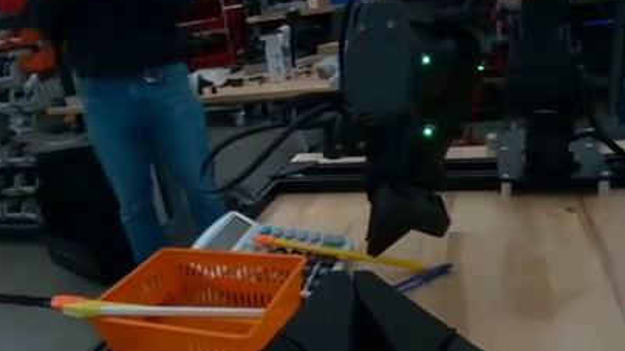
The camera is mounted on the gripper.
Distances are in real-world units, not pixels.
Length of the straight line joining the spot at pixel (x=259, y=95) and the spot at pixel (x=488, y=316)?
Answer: 5.7 ft
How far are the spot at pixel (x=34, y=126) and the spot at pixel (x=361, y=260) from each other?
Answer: 8.5 ft
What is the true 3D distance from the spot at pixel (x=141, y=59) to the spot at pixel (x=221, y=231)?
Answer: 3.0 ft
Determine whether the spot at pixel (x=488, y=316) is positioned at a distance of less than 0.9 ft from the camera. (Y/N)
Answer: N
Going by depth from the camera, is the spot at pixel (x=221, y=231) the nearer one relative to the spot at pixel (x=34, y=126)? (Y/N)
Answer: Y
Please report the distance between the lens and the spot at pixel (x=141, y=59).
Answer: 4.2 ft
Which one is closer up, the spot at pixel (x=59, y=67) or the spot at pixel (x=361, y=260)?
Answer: the spot at pixel (x=361, y=260)
